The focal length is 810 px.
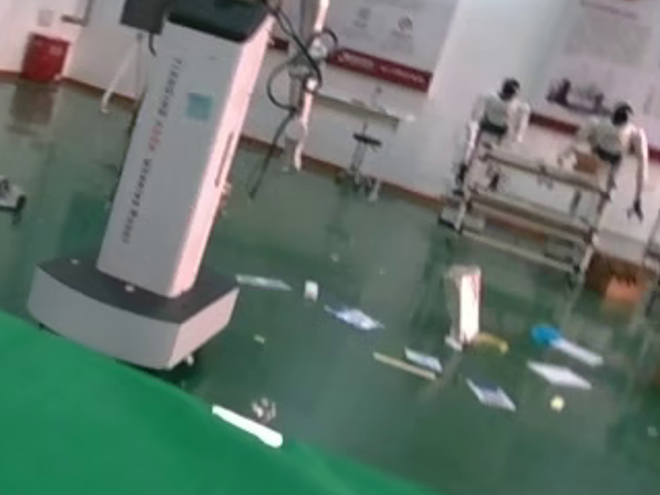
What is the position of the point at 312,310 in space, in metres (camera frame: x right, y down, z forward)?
(-0.092, 0.293, 3.866)

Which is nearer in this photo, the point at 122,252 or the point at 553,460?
the point at 122,252

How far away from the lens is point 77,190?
15.487 ft

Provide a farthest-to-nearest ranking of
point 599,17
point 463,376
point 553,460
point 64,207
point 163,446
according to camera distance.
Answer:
point 599,17, point 64,207, point 463,376, point 553,460, point 163,446

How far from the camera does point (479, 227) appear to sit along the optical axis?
8.012 m

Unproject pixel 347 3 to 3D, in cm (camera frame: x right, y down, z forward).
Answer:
(18.0, -263.4, 866.6)

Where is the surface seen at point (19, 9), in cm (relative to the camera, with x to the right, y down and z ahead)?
(-340.9, -262.4, 840.5)

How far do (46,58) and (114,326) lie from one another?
741.1cm

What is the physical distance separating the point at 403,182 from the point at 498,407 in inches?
215.61

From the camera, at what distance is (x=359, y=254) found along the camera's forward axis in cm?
540.2

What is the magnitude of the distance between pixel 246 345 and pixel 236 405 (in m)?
0.555

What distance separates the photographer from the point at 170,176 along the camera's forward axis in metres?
2.487

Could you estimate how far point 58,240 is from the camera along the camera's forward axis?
3674 mm

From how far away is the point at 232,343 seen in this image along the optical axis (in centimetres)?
310.4

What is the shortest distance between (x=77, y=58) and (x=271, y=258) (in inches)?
228.36

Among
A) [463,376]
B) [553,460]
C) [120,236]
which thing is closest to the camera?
[120,236]

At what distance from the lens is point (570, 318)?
558.4cm

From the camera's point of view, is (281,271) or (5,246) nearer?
(5,246)

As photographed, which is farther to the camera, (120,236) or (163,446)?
(120,236)

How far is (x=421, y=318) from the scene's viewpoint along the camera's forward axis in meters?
4.394

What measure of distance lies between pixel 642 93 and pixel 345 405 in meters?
6.596

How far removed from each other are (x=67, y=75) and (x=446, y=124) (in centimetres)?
440.4

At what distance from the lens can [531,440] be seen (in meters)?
3.192
